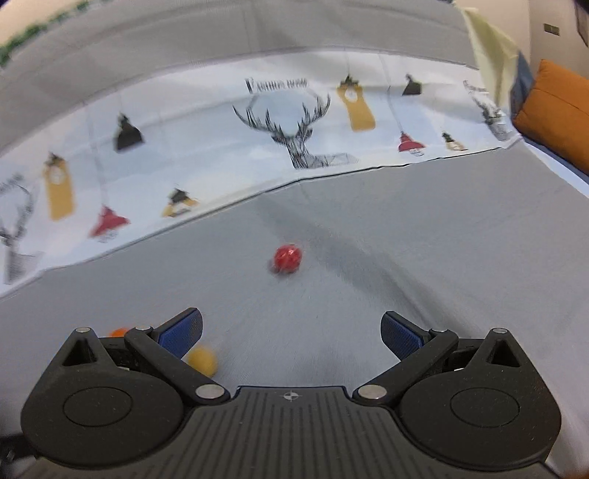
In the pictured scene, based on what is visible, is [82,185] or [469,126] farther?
[469,126]

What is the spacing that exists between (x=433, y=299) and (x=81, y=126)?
60.2 cm

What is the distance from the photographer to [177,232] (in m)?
0.369

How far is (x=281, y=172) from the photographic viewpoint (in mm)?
462

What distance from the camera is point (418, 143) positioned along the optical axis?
0.545m

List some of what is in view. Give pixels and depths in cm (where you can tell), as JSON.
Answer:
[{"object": "red fruit", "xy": [288, 259], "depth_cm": 28.8}, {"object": "orange cushion", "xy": [552, 111]}, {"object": "yellow fruit", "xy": [203, 361], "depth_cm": 20.7}]

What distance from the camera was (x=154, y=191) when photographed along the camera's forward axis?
42.8cm

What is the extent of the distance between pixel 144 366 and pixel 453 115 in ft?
2.563

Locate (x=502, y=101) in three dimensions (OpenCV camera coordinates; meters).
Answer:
(0.676, -0.467, 0.600)

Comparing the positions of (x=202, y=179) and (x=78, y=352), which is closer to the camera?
(x=78, y=352)

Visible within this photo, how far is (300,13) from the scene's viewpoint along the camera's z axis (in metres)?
0.408

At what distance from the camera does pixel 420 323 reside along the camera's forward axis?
0.224 m

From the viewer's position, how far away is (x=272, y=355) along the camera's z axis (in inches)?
8.71

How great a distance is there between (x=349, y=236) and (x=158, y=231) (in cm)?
27.1

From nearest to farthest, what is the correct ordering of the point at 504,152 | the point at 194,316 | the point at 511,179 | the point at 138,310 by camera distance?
the point at 194,316, the point at 138,310, the point at 511,179, the point at 504,152

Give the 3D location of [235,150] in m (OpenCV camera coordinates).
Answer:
(-0.103, -0.173, 0.467)

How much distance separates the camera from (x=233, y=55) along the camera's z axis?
413mm

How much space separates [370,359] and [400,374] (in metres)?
0.159
